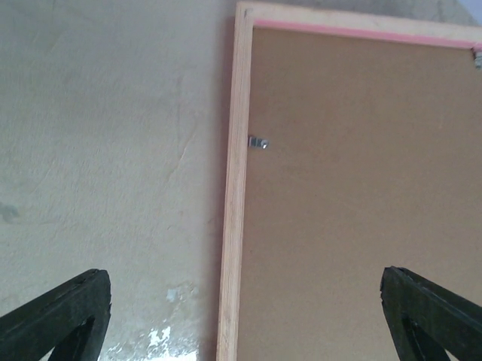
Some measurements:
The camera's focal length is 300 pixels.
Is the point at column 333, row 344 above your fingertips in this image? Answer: no
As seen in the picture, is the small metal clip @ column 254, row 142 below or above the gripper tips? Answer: above
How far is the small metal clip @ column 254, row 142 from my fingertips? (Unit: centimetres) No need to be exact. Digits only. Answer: 17
